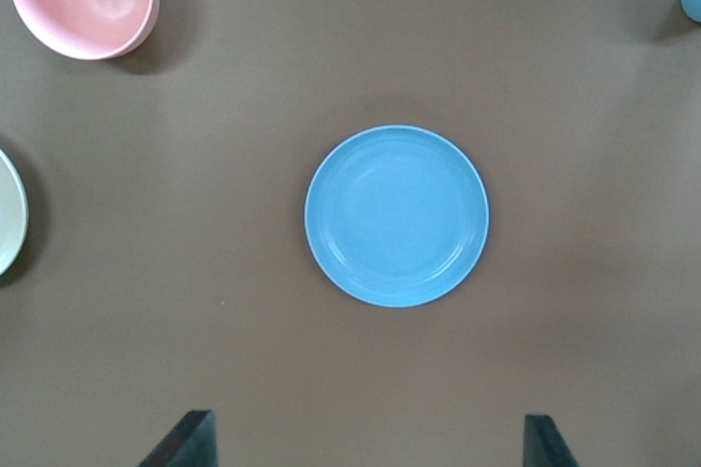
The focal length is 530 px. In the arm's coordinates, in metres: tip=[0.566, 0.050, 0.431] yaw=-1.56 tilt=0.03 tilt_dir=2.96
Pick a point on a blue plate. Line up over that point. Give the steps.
Blue plate: at (397, 217)
Going straight down, the gripper lands at: (398, 233)
Offset right in the image ≈ -0.001 m
Offset up in the image ≈ 0.019 m
Image right, in the arm's axes = (cos(yaw), sin(yaw)) = (cos(-1.56), sin(-1.56)) = (0.011, -1.000)
Image up, in the arm's axes = (-sin(yaw), cos(yaw)) = (1.000, 0.011)
Move = offset right × image right + offset up × image up = -0.001 × (0.011, -1.000) + 0.019 × (1.000, 0.011) = (0.019, 0.001) m
Goal = tip + move = (0.566, 0.050) + (0.019, 0.001) = (0.585, 0.051) m
Length of the move = √(0.019² + 0.001²) = 0.019 m
Lined up to begin with (within 0.02 m)? 0.019 < 0.02, so yes
